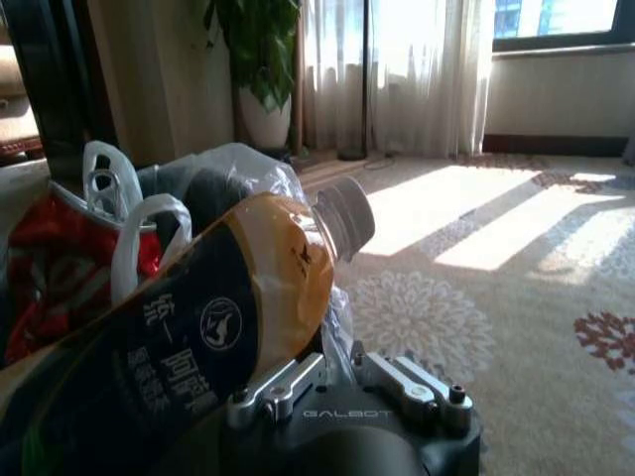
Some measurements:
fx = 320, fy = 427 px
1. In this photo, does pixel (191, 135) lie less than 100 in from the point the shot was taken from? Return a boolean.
True
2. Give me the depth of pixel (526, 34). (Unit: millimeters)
Pixel (526, 34) sits about 2069 mm away.
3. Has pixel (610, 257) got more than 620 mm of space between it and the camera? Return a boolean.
True
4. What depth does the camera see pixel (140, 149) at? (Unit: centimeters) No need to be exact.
Pixel (140, 149) sits about 198 cm away.
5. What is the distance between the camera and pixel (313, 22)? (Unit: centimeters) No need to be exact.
Approximately 234 cm.
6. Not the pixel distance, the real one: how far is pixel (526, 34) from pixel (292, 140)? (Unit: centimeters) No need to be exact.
Looks like 163 cm.
